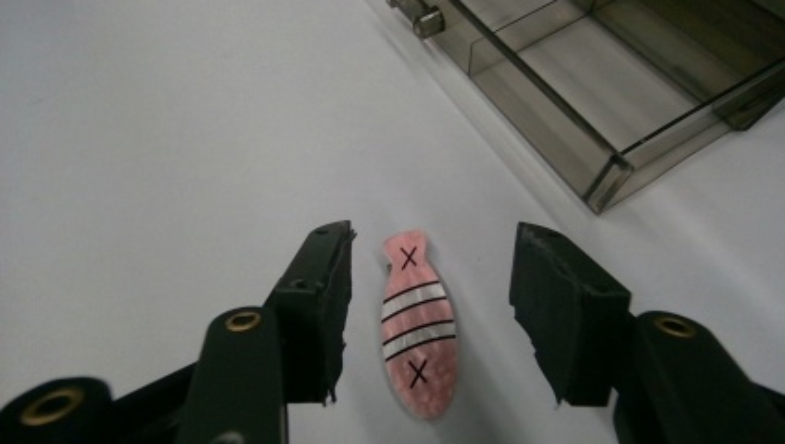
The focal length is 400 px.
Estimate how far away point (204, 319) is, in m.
0.14
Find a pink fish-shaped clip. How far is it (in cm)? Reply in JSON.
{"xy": [417, 319], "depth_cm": 12.9}
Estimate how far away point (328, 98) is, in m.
0.18
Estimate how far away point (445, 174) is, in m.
0.16
